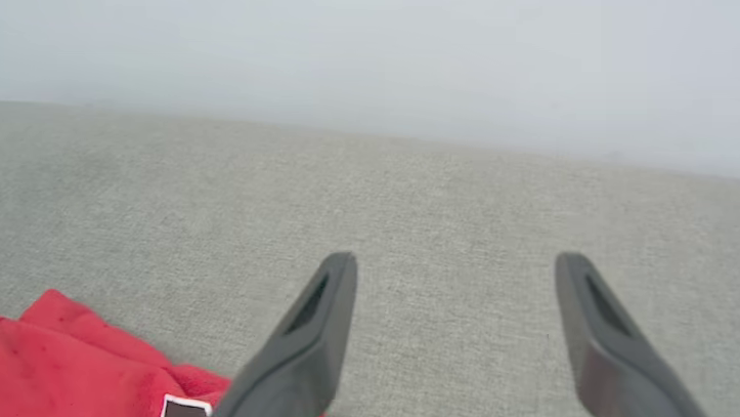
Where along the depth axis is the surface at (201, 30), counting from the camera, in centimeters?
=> Seen from the camera, the surface at (201, 30) lies at a depth of 66 cm.
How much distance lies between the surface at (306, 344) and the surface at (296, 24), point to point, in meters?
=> In the real scene, the surface at (306, 344) and the surface at (296, 24) are separated by 0.57 m, point to point.
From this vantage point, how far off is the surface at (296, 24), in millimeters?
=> Relative to the camera, the surface at (296, 24) sits at a depth of 604 mm.
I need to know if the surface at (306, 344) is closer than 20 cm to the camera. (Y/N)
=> Y
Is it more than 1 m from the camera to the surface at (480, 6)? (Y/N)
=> N
